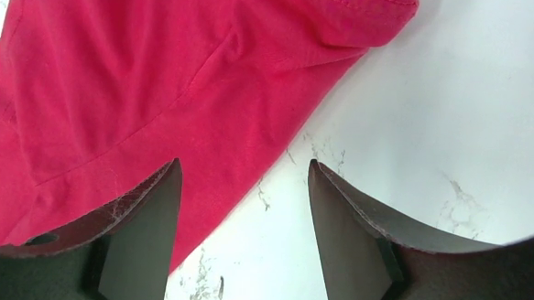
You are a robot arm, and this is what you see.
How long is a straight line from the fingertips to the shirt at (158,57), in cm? I estimate 10.5 centimeters.
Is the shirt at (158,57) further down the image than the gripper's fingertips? No.
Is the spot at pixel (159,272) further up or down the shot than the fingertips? In the shot, the spot at pixel (159,272) appears further down.
